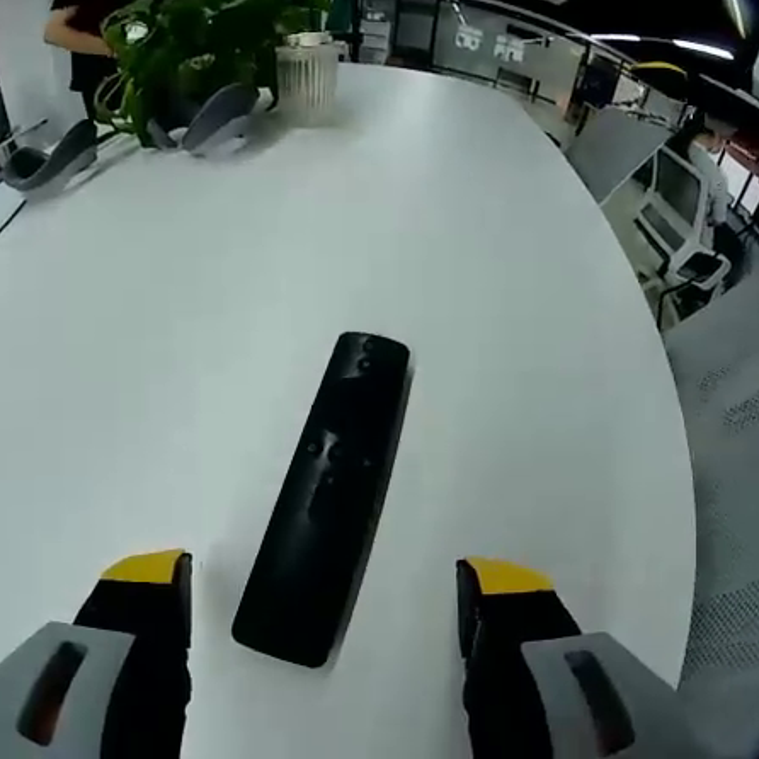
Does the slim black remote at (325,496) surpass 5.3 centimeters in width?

Nope

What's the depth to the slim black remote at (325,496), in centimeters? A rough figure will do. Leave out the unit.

13

